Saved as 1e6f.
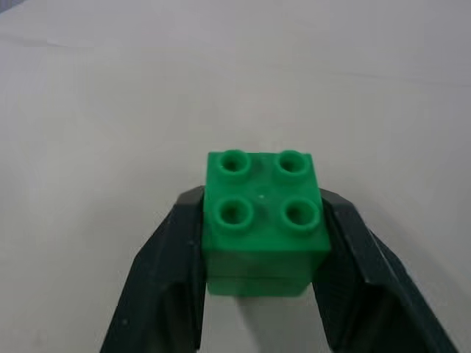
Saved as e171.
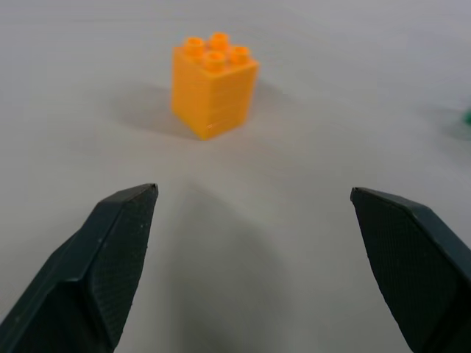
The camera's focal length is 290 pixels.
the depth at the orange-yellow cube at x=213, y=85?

14.1 cm

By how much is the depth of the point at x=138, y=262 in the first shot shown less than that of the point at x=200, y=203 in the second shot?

6.1 cm

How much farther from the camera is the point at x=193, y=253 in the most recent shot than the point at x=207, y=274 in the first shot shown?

2.3 cm

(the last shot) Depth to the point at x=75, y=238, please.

6.2 cm

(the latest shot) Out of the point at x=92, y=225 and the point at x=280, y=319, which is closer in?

the point at x=92, y=225

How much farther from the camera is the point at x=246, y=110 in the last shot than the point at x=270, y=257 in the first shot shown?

9.7 cm

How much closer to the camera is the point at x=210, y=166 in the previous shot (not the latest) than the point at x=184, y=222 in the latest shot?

3.3 cm

